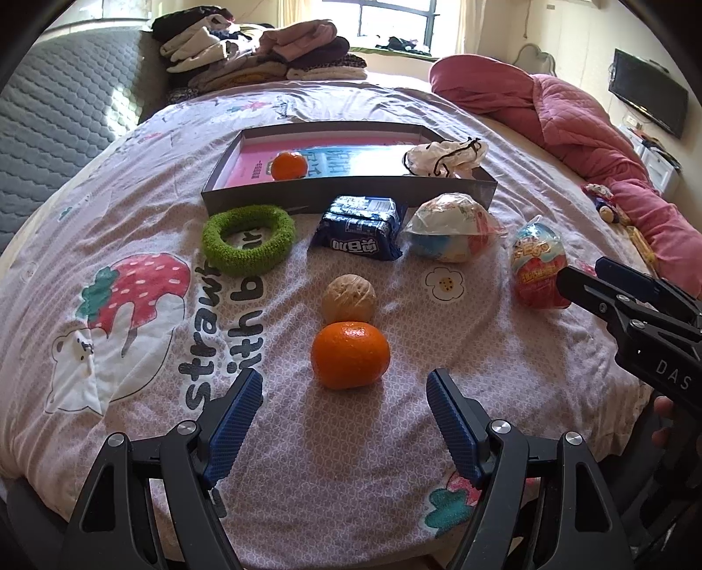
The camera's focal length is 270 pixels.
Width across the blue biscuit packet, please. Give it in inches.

2.2

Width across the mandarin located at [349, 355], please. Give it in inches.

1.6

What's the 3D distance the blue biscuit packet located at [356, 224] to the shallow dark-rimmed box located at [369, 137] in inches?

11.6

